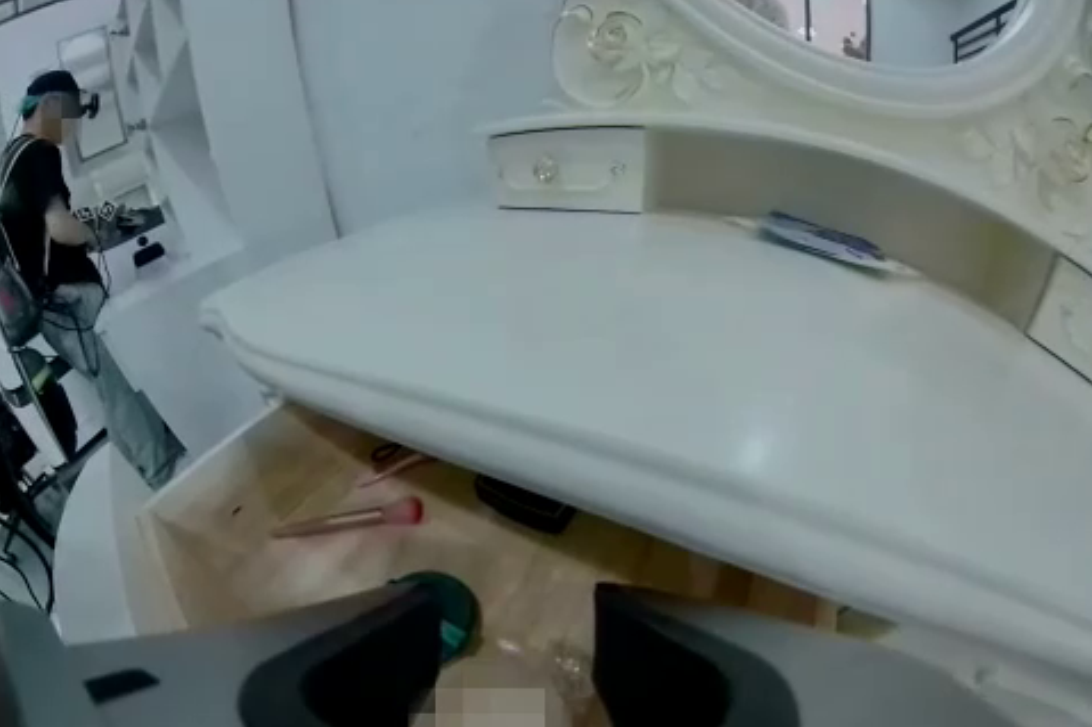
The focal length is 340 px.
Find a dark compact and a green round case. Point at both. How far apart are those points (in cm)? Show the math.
Dark compact: pixel (527, 504), depth ≈ 20.8 cm
Green round case: pixel (452, 607), depth ≈ 17.3 cm
Gap in the image plane ≈ 6.5 cm
Depth gap = 20.8 - 17.3 = 3.5 cm
Straight-line distance = √(gap in the image plane² + depth gap²) = √(6.5² + 3.5²) = 7.4 cm
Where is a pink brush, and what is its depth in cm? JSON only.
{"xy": [349, 518], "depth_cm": 21.8}
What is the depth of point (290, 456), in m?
0.220
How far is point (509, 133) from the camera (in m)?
0.287
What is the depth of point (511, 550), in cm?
20.1
